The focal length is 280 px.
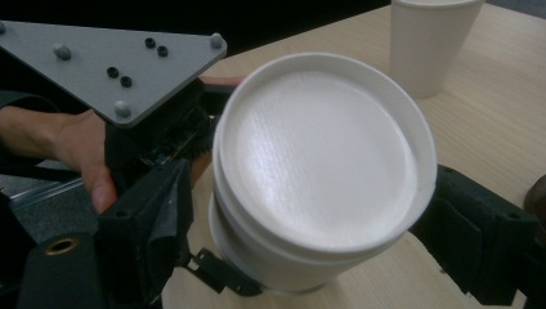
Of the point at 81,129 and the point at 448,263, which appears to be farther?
the point at 81,129

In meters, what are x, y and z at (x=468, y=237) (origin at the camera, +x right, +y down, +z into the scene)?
(0.049, 0.021, 0.069)

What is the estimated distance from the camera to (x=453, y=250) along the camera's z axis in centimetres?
7.4

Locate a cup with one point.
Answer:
(322, 155)

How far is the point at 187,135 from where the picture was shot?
0.543ft

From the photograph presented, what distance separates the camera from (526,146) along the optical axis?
262mm

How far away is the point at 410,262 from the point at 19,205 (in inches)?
54.53

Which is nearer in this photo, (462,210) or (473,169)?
(462,210)

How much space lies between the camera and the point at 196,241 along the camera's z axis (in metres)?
0.24

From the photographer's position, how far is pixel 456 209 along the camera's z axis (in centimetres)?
7.4

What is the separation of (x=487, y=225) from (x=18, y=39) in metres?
0.17

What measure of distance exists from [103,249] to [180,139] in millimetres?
106

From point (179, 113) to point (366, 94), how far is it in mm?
100

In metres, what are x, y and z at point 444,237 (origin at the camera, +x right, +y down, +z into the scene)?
(0.048, 0.023, 0.077)

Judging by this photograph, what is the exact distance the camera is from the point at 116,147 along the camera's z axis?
0.15 meters

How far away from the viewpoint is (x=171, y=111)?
0.482 ft

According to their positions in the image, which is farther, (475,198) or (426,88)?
(426,88)

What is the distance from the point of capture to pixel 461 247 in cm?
7.2
